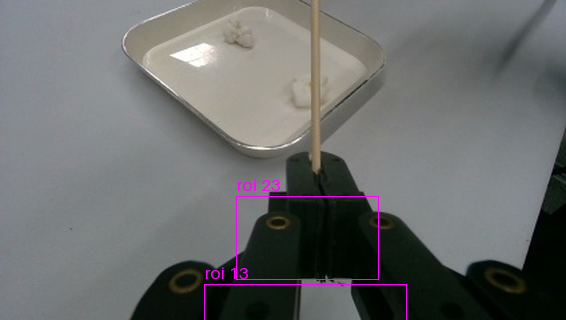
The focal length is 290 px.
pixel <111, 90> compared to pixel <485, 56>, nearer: Pixel <111, 90>.
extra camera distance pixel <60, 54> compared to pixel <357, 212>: 5.2 inches.
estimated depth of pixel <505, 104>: 9.1 inches.
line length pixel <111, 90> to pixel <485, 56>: 12.5 inches.
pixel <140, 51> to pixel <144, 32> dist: 0.6 inches.
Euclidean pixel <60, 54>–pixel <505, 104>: 13.5 inches.
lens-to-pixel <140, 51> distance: 8.2 inches.
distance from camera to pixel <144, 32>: 8.3 inches.
